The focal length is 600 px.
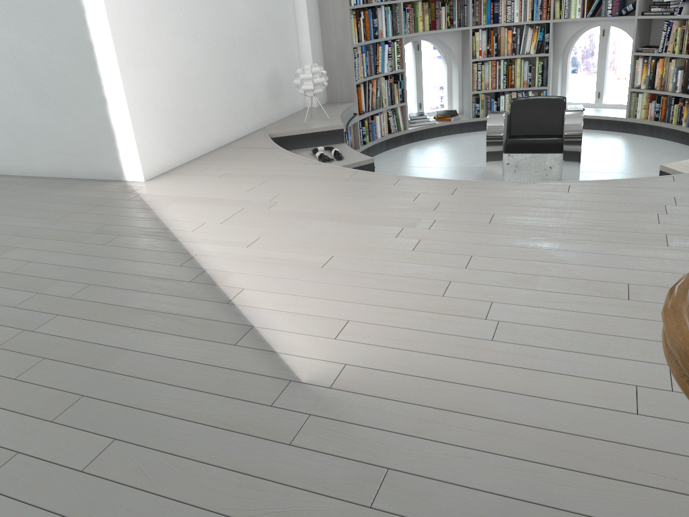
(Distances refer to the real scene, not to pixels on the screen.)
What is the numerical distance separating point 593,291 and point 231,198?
2.24 m

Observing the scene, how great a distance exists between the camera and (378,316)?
2222 mm

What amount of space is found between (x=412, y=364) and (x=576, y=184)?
6.45 ft

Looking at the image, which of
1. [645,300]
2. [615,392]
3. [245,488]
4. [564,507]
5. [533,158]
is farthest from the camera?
[533,158]

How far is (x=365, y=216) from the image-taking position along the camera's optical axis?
321cm

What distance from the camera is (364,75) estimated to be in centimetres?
660

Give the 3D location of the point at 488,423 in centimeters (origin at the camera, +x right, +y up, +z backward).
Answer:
(40, -50, -164)

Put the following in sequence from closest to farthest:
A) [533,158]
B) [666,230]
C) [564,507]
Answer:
[564,507]
[666,230]
[533,158]

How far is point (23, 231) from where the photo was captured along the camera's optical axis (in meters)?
3.47

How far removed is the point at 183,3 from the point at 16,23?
1153 millimetres

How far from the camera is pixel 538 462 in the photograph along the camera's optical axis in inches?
58.8

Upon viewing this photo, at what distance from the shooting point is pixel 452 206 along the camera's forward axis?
323 cm

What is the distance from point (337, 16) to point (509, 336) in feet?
16.3

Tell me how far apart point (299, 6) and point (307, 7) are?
0.08m

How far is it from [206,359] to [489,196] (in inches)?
75.3

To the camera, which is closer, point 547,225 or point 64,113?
point 547,225

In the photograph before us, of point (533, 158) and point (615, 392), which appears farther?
point (533, 158)

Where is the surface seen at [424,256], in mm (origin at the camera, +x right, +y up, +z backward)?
(358, -70, -2678)

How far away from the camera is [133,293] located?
2.59m

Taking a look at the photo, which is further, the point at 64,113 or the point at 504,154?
the point at 504,154

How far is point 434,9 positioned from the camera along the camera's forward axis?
705 cm

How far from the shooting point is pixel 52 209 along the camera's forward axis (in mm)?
3838

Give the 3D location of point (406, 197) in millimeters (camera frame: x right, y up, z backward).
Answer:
(354, 248, -3434)
